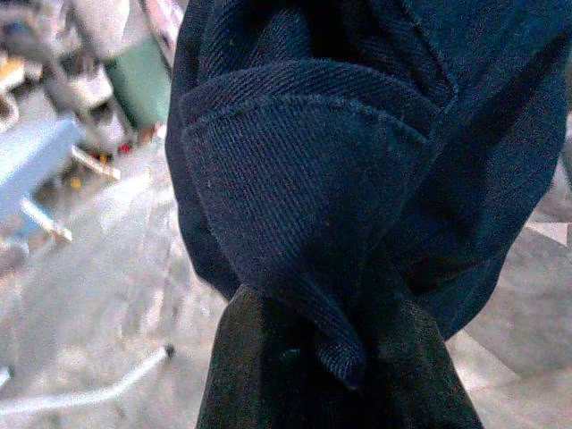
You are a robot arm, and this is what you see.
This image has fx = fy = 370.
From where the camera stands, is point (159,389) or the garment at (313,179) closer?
It looks like the garment at (313,179) is nearer.
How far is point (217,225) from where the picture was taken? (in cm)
Close to 6 centimetres.
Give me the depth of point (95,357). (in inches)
44 inches, roughly.
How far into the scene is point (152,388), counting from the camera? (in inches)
About 39 inches.
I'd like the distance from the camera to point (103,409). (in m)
That's 0.98 metres.
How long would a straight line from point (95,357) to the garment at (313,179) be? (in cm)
Best guess: 131 centimetres.
